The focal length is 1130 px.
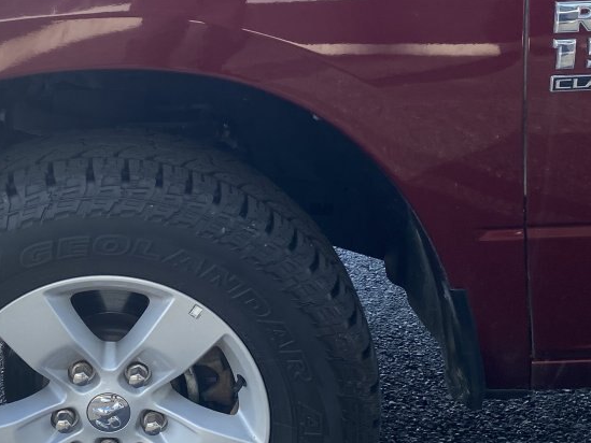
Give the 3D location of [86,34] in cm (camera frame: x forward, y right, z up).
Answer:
(170, -32, 29)

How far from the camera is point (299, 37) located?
175 cm

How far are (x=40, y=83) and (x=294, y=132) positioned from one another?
498mm

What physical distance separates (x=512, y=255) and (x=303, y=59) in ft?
1.62

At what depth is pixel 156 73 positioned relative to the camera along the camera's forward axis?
186 centimetres

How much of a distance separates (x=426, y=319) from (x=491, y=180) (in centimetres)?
39

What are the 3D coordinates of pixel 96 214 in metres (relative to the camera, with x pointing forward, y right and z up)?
(1.82, -0.32, 0.01)

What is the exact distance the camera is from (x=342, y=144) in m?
2.03

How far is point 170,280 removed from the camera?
187 cm

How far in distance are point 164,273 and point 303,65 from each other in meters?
0.41

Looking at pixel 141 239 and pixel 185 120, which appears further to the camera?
pixel 185 120

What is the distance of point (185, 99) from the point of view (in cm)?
204

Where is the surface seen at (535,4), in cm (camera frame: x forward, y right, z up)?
(176, 36, 33)

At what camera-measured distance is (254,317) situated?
191 cm

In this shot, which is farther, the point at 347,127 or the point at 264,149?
the point at 264,149

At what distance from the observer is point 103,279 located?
1.86 m

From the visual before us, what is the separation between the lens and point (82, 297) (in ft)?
6.60

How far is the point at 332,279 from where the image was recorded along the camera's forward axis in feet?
6.37

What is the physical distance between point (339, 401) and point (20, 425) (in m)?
0.55

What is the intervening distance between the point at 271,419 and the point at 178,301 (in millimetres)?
273
